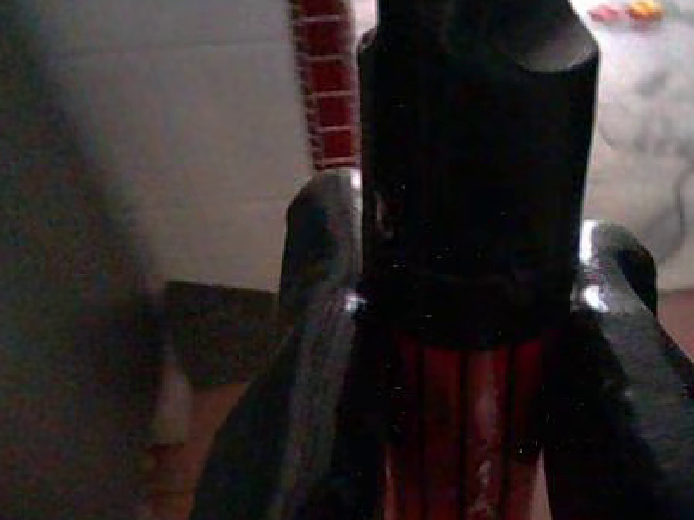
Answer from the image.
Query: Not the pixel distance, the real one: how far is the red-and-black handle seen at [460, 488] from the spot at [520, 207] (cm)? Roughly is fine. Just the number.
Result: 4
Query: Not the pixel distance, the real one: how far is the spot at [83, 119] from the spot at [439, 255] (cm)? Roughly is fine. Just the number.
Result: 93
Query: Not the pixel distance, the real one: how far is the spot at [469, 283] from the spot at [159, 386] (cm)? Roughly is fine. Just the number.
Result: 101
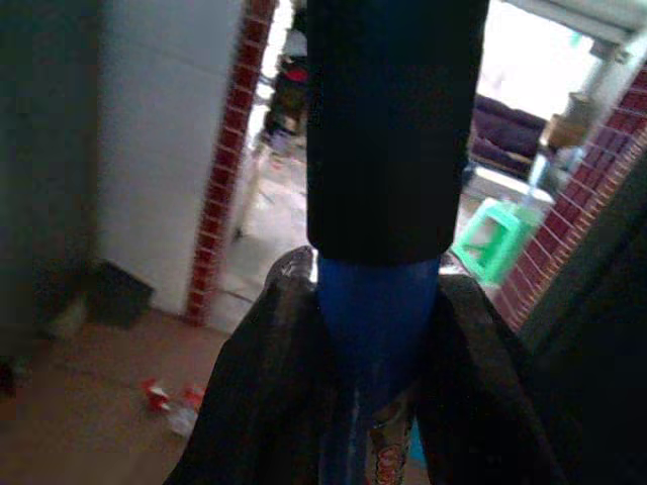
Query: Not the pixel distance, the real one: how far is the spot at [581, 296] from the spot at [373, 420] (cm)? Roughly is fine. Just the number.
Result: 122
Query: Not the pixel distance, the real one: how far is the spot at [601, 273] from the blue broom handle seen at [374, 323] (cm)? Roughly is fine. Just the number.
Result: 121
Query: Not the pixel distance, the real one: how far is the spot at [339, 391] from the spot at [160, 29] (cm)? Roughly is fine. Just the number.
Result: 103
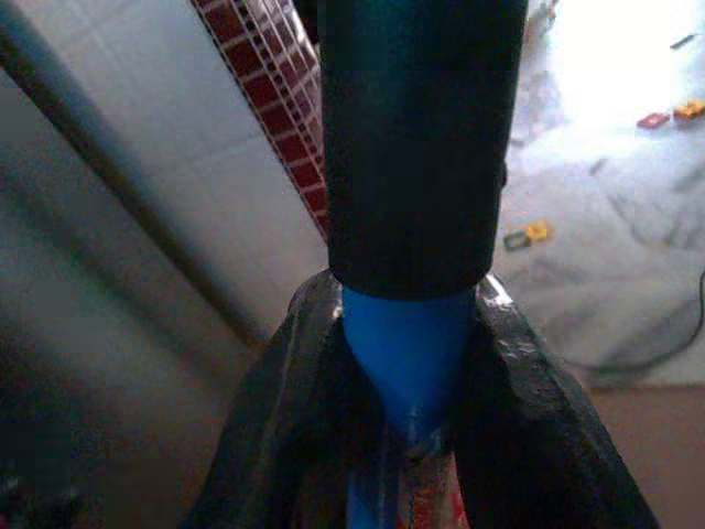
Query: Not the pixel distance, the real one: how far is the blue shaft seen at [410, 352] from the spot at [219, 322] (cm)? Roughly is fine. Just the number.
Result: 93
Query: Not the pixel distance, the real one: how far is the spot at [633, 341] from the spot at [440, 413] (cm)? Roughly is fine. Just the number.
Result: 108
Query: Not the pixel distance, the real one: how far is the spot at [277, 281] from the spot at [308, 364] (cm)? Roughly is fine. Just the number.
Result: 90
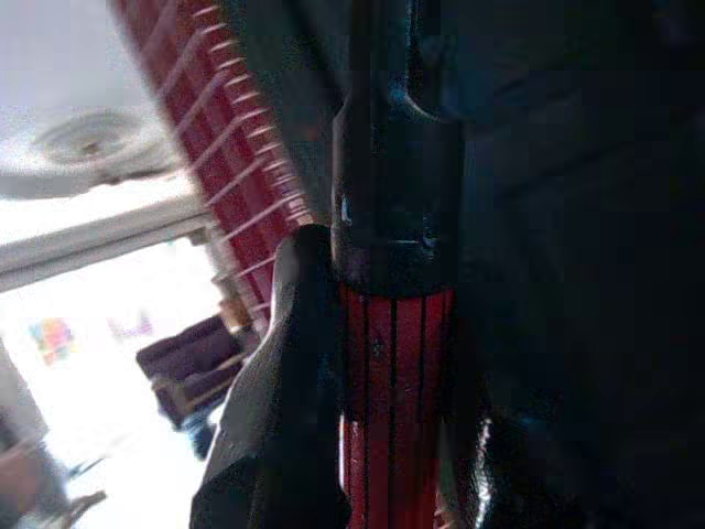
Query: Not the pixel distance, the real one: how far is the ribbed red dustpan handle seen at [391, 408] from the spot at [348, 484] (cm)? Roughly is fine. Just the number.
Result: 2
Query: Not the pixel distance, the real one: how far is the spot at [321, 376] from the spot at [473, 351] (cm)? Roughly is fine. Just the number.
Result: 3
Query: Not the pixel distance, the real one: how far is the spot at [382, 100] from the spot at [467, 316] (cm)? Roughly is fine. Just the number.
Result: 4
